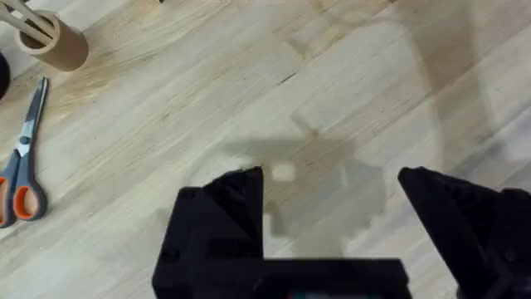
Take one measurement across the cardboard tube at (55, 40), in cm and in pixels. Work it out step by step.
Physical size ~ 5.4 cm
Edge pixels: (41, 60), (66, 25)
Size in pixels = sqrt((66 - 41)**2 + (60 - 25)**2) = 43 px
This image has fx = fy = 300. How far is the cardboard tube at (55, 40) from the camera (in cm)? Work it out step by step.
Depth = focal length * physical size / size in pixels = 300 * 5.4 / 43 = 37.7 cm
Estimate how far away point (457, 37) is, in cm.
41.7
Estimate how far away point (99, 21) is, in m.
0.436
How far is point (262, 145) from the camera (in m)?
0.412
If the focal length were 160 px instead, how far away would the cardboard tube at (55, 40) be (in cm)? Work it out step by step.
Depth = focal length * physical size / size in pixels = 160 * 5.4 / 43 = 20.1 cm
